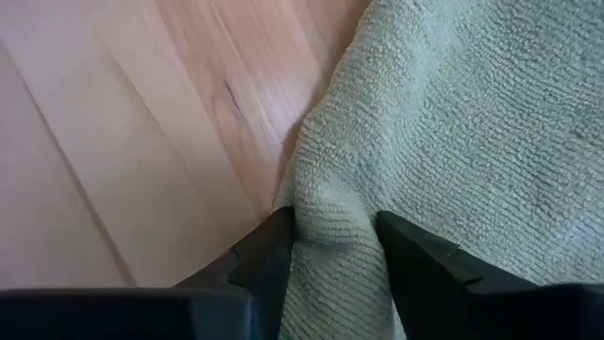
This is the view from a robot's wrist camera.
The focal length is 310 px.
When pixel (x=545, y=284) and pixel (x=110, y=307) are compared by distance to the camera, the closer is pixel (x=110, y=307).
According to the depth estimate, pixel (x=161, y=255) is 9.8 cm from the camera.
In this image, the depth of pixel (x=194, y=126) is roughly 10.0 cm.
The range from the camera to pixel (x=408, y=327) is 8.4 cm.
